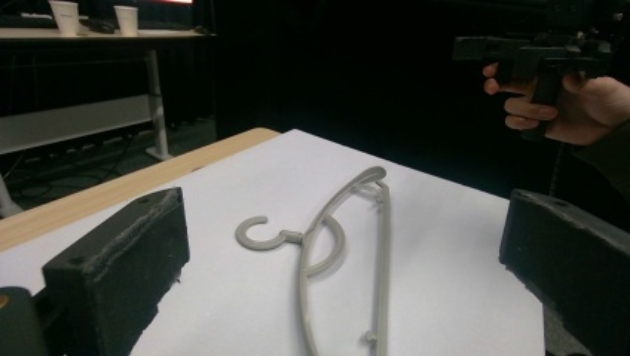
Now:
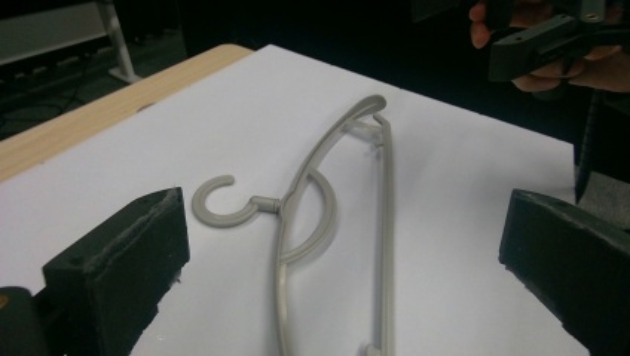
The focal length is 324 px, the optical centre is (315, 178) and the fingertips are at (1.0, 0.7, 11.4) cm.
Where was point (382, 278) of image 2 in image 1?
[380, 291]
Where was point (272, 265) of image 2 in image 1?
[296, 277]
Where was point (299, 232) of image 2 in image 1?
[316, 256]
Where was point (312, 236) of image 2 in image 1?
[327, 259]
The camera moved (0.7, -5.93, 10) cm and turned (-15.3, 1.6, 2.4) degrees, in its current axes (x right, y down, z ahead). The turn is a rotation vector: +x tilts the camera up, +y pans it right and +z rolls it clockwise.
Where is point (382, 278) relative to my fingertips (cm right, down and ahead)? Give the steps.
In image 1: (380, 291)
Lens distortion: small
With the camera's turn undone = (380, 291) rotated by (15.3, -1.6, -2.4) degrees = (370, 198)
Parallax in y = 198 − 278 = -80 px
Pixels from centre = 198 − 178 = 20 px
Depth = (focal length × move down − pixels from centre × move ahead) ÷ parallax = (324 × (-5.93) − 20 × 10) ÷ (-80) = (-1921.32 − 200) ÷ (-80) = -2121.32 ÷ (-80) = 26.5 cm
Right of the camera = (x − centre x) × depth ÷ focal length = (382 − 315) × 26.5 ÷ 324 = 5.5 cm
Down from the camera = (y − centre y) × depth ÷ focal length = (278 − 178) × 26.5 ÷ 324 = 8.2 cm
Offset = (right, down, depth) − fingertips = (5.5, 8.2, 26.5) − (1.0, 0.7, 11.4) = (4.5, 7.5, 15.1) cm
Between the fingers? no
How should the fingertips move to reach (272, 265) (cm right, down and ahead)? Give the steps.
In image 1: (296, 277)
Lens distortion: small
With the camera's turn undone = (296, 277) rotated by (15.3, -1.6, -2.4) degrees = (290, 189)
Parallax in y = 189 − 265 = -76 px
Pixels from centre = 189 − 178 = 11 px
Depth = (focal length × move down − pixels from centre × move ahead) ÷ parallax = (324 × (-5.93) − 11 × 10) ÷ (-76) = (-1921.32 − 110) ÷ (-76) = -2031.32 ÷ (-76) = 26.7 cm
Right of the camera = (x − centre x) × depth ÷ focal length = (272 − 315) × 26.7 ÷ 324 = -3.5 cm
Down from the camera = (y − centre y) × depth ÷ focal length = (265 − 178) × 26.7 ÷ 324 = 7.2 cm
Offset = (right, down, depth) − fingertips = (-3.5, 7.2, 26.7) − (1.0, 0.7, 11.4) = (-4.5, 6.5, 15.3) cm
Between the fingers? no
